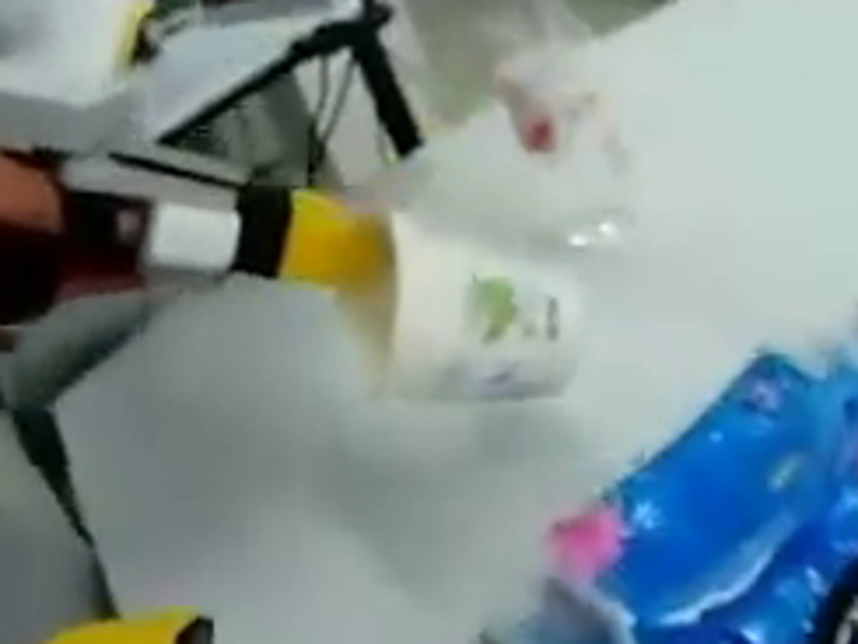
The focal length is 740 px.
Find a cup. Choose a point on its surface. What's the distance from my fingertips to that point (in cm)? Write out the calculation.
Where the fingertips would meet: at (570, 579), depth ≈ 12.8 cm
Cup: at (464, 320), depth ≈ 25.1 cm
Ahead = object depth − fingertip depth = 25.1 − 12.8 = 12.3 cm
Right of the fingertips ≈ -2.6 cm
Down from the fingertips ≈ -4.1 cm
Total distance = √(ahead² + right² + down²) = √(12.3² + (-2.6)² + (-4.1)²) = 13.2 cm
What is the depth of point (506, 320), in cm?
25.9
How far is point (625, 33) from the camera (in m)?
0.76
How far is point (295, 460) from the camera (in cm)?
36.4
